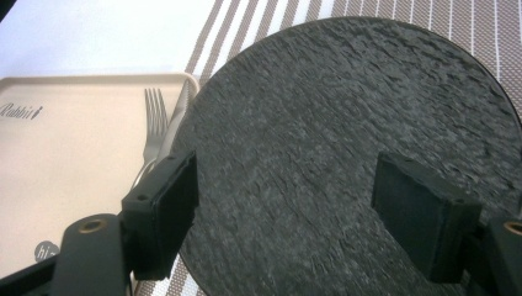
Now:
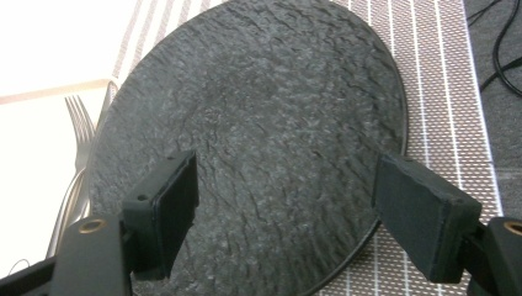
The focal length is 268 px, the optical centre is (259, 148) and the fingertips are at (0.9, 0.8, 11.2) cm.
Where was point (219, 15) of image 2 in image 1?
[312, 31]
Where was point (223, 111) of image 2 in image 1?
[308, 128]
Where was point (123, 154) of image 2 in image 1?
[200, 154]
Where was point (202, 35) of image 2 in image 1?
[291, 48]
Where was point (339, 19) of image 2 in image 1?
[448, 55]
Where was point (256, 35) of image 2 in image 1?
[350, 56]
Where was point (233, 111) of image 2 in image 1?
[319, 130]
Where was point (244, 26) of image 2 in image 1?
[338, 46]
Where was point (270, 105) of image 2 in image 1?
[360, 130]
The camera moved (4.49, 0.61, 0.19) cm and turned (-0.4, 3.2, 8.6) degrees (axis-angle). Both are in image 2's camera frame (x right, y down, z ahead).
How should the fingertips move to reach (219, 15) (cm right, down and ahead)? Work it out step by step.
Same point in image 1: (312, 31)
Lens distortion: small
Corrected for the turn = (312, 31) rotated by (0.4, -3.2, -8.6) degrees = (279, 24)
Disparity in x = 279 - 219 = 60 px
Pixels from centre = 279 - 259 = 20 px
Depth = (focal length × move right - pixels from centre × move ahead) / disparity = (268 × 4.49 - 20 × 0.19) / 60 = (1203.32 - 3.8) / 60 = 1199.52 / 60 = 20.0 cm
Right of the camera = (x - centre x) × depth / focal length = (219 - 259) × 20.0 / 268 = -3.0 cm
Down from the camera = (y - centre y) × depth / focal length = (15 - 148) × 20.0 / 268 = -9.9 cm
Offset = (right, down, depth) - fingertips = (-3.0, -9.9, 20.0) - (0.9, 0.8, 11.2) = (-3.9, -10.7, 8.8) cm
Between the fingers? no
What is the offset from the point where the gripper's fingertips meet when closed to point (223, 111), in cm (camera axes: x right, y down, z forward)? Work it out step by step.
Same point in image 1: (308, 128)
Lens distortion: small
Corrected for the turn = (308, 128) rotated by (0.4, -3.2, -8.6) degrees = (289, 120)
Disparity in x = 289 - 223 = 66 px
Pixels from centre = 289 - 259 = 30 px
Depth = (focal length × move right - pixels from centre × move ahead) / disparity = (268 × 4.49 - 30 × 0.19) / 66 = (1203.32 - 5.7) / 66 = 1197.62 / 66 = 18.1 cm
Right of the camera = (x - centre x) × depth / focal length = (223 - 259) × 18.1 / 268 = -2.4 cm
Down from the camera = (y - centre y) × depth / focal length = (111 - 148) × 18.1 / 268 = -2.5 cm
Offset = (right, down, depth) - fingertips = (-2.4, -2.5, 18.1) - (0.9, 0.8, 11.2) = (-3.3, -3.3, 6.9) cm
Between the fingers? no
